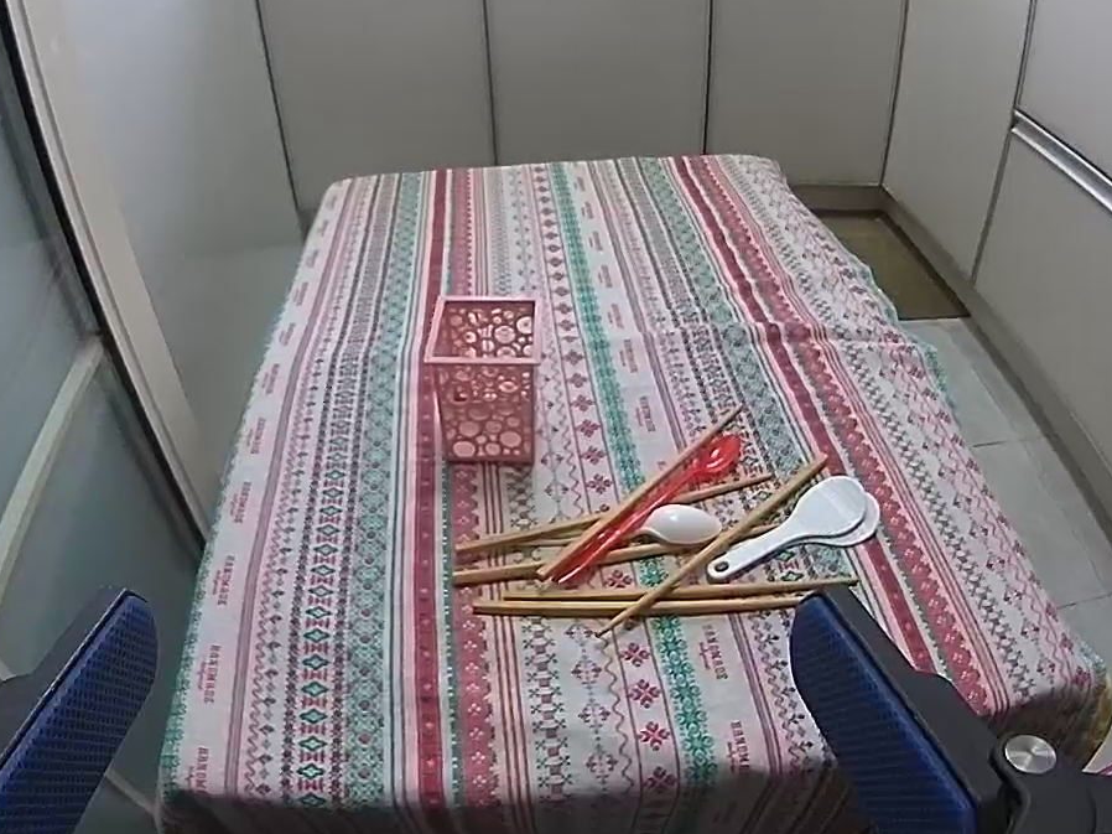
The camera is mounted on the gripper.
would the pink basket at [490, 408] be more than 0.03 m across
Yes
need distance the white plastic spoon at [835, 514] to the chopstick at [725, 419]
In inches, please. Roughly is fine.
5 in
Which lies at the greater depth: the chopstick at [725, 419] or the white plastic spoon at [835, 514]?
The chopstick
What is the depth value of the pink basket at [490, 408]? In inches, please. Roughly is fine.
21 in
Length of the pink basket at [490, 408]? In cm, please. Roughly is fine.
12 cm
